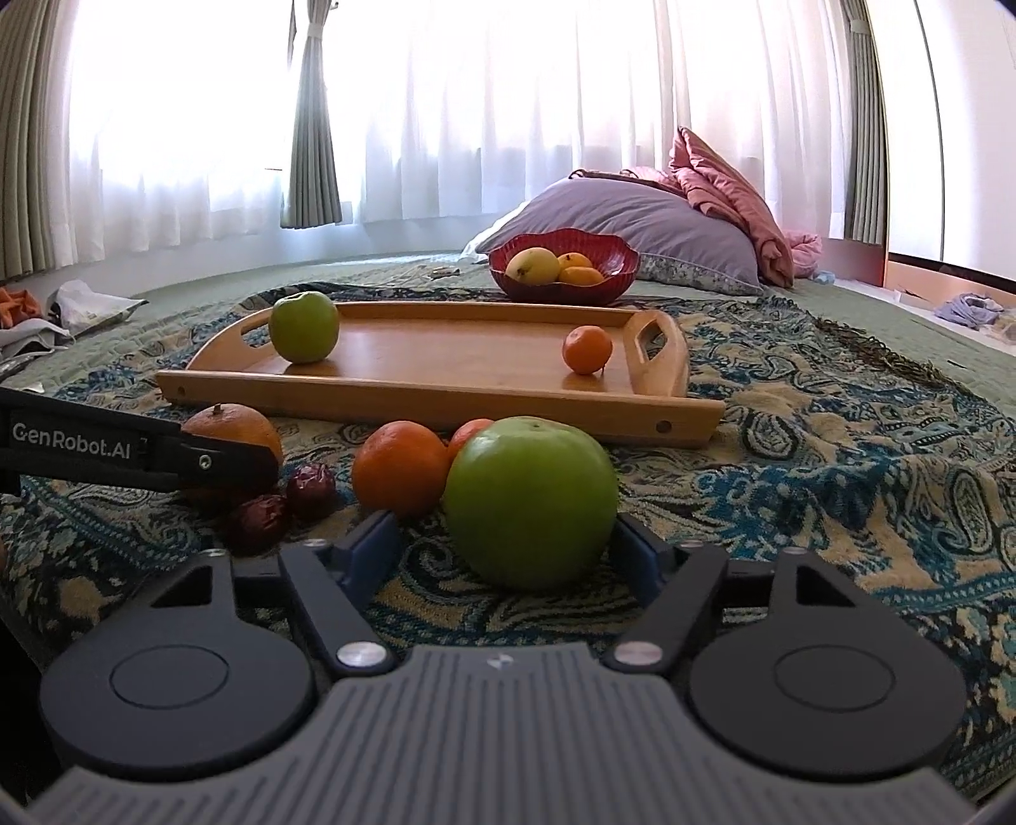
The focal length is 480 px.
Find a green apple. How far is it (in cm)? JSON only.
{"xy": [531, 491], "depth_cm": 13.2}
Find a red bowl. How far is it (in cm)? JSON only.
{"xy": [611, 256], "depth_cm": 67.4}
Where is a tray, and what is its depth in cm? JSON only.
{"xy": [439, 365], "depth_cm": 34.0}
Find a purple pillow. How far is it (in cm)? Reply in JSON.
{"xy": [682, 247], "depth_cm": 88.9}
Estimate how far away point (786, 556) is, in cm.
7.9
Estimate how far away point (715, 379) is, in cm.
31.4
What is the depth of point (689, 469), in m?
0.207
